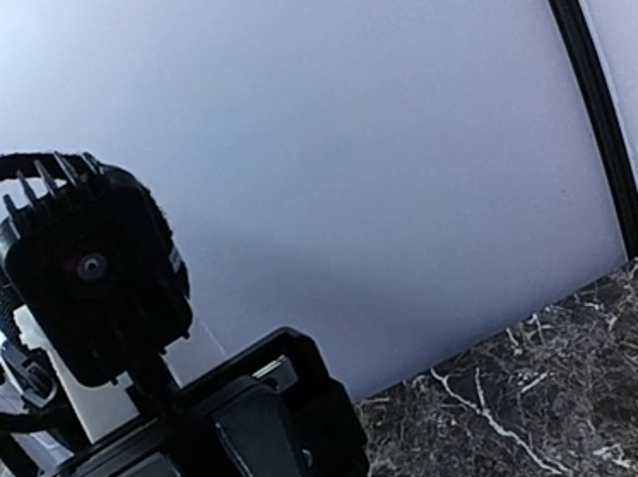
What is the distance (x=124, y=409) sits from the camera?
0.560ft

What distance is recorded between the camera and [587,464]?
50.4cm

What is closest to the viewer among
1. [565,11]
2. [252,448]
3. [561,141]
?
[252,448]

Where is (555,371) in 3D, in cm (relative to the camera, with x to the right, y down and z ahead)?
(28.2, 15.8, 65.0)

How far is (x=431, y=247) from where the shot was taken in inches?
30.81

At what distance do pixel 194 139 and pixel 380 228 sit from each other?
0.266 metres

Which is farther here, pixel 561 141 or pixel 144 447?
pixel 561 141

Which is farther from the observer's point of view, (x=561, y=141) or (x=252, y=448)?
(x=561, y=141)

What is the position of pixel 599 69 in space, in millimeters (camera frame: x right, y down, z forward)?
(379, -235, 715)

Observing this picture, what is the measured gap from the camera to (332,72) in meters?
0.704

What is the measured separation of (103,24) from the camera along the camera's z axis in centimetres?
65.1

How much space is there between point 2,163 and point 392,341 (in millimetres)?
719

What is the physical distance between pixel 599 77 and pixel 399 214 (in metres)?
0.339

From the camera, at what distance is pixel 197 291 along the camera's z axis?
29.92 inches

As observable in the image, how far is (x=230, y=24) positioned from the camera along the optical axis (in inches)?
26.47

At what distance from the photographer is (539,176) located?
779mm

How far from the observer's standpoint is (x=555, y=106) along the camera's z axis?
75.4 centimetres

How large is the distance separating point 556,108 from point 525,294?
27.4cm

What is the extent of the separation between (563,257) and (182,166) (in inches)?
21.78

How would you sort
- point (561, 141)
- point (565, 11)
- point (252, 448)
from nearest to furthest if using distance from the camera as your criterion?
1. point (252, 448)
2. point (565, 11)
3. point (561, 141)

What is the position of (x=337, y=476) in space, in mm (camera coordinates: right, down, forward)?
(6, 79, 185)

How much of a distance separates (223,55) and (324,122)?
15.0 centimetres

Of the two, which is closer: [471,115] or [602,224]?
[471,115]
